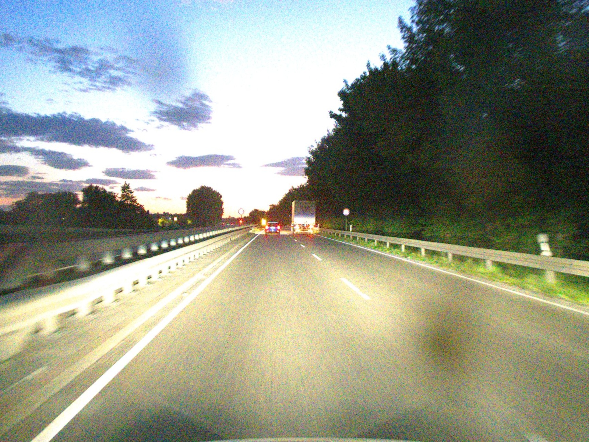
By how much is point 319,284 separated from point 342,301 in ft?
10.8

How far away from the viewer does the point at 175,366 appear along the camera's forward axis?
21.2ft

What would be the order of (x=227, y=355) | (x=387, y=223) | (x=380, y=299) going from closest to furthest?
1. (x=227, y=355)
2. (x=380, y=299)
3. (x=387, y=223)

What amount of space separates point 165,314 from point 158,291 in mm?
2171

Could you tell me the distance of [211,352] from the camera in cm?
703

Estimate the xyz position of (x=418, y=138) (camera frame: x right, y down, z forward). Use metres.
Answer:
(5.63, -3.58, 27.17)

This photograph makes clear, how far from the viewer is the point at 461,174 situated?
2313 cm

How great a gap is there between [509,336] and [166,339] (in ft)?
15.5

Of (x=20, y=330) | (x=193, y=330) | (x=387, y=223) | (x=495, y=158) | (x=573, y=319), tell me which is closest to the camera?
(x=20, y=330)

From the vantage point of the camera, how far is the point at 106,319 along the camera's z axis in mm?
8534

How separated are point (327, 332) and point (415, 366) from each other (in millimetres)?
2075

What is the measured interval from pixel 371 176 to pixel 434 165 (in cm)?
1647

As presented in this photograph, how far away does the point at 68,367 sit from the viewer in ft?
18.9

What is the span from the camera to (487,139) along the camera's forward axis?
23.9 metres

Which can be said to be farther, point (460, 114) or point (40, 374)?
point (460, 114)

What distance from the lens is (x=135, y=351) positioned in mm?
7078

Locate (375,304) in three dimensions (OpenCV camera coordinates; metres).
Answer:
(1.55, 1.52, 11.43)

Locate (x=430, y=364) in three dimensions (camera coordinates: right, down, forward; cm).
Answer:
(151, 152, 663)

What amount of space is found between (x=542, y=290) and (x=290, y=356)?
8767mm

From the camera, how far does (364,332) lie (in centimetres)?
848

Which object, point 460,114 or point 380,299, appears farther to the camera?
point 460,114

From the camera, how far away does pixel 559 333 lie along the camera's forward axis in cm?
865

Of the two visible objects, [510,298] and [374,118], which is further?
[374,118]
